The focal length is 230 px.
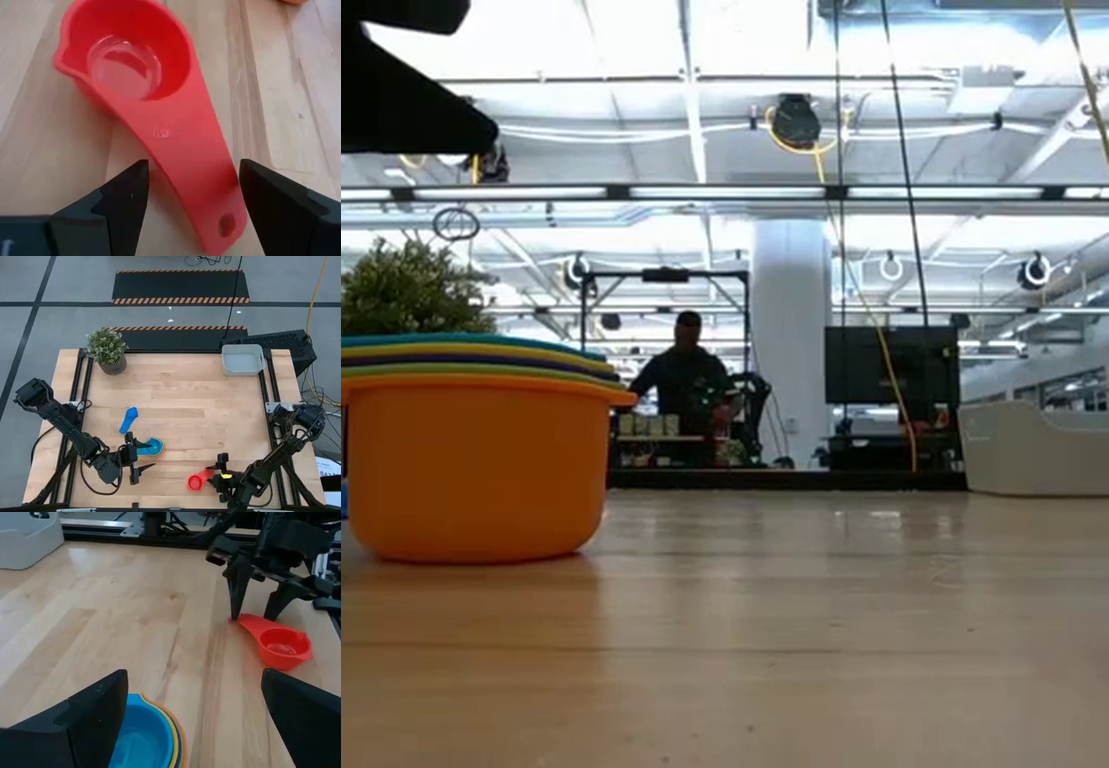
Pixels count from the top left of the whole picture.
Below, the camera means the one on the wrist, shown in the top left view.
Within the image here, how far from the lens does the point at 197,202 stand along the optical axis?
0.096 metres

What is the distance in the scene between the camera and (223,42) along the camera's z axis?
0.169 meters

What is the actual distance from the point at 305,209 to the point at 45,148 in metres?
0.100

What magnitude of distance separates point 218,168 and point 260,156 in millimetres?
45

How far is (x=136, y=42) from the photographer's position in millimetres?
123

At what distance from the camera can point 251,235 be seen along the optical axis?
11.2 cm

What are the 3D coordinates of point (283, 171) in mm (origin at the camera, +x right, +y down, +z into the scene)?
(67, 26, 135)

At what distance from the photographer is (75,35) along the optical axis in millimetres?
102

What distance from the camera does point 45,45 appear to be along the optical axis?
123mm

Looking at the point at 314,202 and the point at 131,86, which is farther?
the point at 131,86

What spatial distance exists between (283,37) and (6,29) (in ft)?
0.657

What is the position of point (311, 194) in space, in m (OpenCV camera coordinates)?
(0.043, 0.020, 0.069)

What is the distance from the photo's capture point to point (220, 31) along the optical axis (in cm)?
17.3

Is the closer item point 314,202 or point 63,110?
point 314,202

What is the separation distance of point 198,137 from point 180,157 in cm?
1.2

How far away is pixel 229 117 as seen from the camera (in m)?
0.140

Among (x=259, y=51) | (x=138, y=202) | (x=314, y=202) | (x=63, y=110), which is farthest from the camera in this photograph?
(x=259, y=51)
